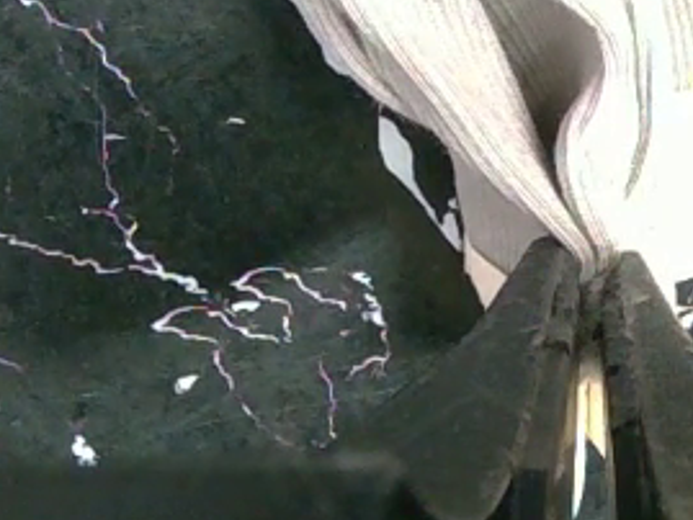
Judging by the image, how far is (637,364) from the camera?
0.316 ft

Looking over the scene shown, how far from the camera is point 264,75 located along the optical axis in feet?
0.549

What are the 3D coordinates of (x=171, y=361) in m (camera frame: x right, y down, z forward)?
(-0.026, 0.015, 0.186)

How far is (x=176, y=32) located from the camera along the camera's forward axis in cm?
16.1

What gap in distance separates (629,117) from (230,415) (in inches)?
3.43

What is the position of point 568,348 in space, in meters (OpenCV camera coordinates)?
(0.022, 0.009, 0.108)

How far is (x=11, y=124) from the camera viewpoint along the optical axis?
0.162 m

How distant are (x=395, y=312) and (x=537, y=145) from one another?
0.197 ft

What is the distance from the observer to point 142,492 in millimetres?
36

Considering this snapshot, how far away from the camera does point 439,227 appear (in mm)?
188

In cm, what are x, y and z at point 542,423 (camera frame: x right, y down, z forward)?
(1.6, 1.3, 8.8)

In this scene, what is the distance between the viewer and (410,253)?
18.9cm

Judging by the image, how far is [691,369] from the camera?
3.76 inches

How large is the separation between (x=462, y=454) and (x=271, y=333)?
110 millimetres

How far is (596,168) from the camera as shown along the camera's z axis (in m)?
0.138

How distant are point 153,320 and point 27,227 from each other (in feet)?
0.079

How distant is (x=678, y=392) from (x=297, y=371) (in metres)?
0.110

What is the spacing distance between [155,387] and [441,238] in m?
0.050
